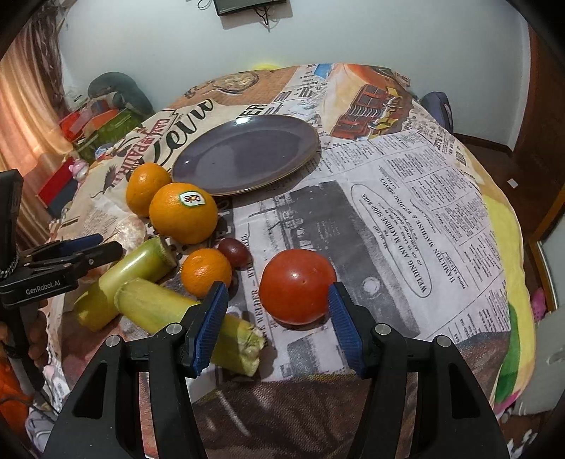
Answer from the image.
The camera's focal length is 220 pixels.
The depth of point (110, 294) is 136 millimeters.
As for point (325, 352) and point (292, 164), the farther away is point (292, 164).
In this image, the depth of point (380, 194) is roughly 197 millimeters.
Point (176, 275) has a depth from the camera of 173 millimeters.
The distance from point (110, 294) to point (292, 164) is 217 millimeters.
As far as I can tell, point (407, 88) is 477 millimeters from the camera.
The picture puts point (287, 186) at a depth of 222 millimeters.
